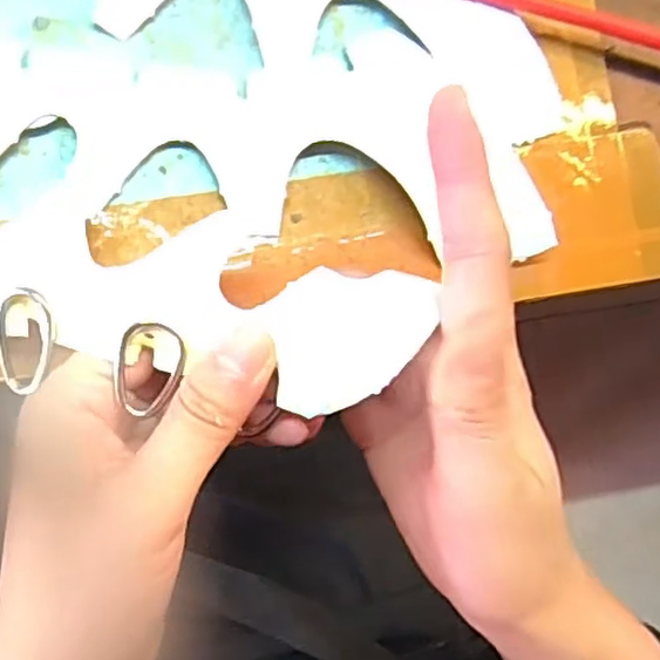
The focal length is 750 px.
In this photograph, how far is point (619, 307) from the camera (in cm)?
112.1

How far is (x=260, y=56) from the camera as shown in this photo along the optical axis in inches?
10.28

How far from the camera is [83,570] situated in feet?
0.625

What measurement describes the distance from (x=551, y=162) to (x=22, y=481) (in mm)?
214

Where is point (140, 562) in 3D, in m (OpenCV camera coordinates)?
(-0.049, 0.060, 0.189)

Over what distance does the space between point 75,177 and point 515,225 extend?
151 millimetres

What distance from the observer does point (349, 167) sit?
10.53 inches

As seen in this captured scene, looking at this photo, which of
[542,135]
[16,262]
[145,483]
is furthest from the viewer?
[542,135]

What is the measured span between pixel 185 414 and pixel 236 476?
0.201 m

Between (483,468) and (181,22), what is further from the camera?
(181,22)

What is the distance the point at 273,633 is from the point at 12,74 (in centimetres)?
27.9

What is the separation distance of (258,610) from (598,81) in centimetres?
27.9

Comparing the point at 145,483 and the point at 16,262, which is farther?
the point at 16,262

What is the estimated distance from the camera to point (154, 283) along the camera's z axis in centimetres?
21.1

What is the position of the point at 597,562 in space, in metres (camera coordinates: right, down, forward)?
(0.387, 0.343, 1.157)

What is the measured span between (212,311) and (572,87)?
17.1 cm

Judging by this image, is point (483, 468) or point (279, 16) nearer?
point (483, 468)

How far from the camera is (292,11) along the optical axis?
0.853 feet

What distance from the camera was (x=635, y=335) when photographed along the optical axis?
1.160 metres

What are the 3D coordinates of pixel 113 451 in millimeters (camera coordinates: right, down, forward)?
(-60, 34, 201)

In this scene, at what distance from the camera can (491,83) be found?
0.275m

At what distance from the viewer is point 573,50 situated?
0.296 metres

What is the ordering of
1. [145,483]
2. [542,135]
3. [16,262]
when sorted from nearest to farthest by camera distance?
[145,483]
[16,262]
[542,135]
